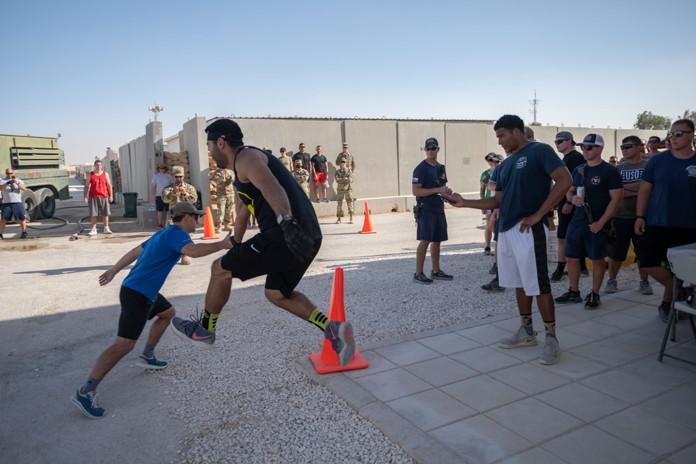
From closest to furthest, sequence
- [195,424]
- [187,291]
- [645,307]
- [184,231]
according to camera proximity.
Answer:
[195,424] < [184,231] < [645,307] < [187,291]

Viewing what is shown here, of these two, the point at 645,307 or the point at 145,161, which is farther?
the point at 145,161

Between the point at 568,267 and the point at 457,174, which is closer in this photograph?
the point at 568,267

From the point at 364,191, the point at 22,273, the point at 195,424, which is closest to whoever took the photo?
the point at 195,424

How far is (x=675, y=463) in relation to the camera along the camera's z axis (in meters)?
2.66

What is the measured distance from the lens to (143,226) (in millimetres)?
14898

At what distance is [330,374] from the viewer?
13.0 feet

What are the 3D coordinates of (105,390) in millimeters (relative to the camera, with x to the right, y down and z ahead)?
(-1938, 1268, 3947)

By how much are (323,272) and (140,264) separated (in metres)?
4.60

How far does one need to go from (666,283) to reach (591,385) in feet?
6.15

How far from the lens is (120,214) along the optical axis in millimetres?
19250

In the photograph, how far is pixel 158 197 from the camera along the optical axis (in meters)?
13.1

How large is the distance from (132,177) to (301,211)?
22.6m

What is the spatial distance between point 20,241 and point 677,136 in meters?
14.1

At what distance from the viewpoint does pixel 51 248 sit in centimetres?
1140

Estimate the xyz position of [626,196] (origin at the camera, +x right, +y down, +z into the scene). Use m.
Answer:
(3.34, -0.43, 5.94)

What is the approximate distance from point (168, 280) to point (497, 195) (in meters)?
5.48

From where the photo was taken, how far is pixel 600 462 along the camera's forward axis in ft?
8.83

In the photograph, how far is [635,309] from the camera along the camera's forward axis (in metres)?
5.44

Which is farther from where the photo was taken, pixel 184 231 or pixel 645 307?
pixel 645 307

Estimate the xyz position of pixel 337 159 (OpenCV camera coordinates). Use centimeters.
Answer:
(-34, -229, 1562)

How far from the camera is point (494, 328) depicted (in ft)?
16.3

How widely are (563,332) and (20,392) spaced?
4798 mm
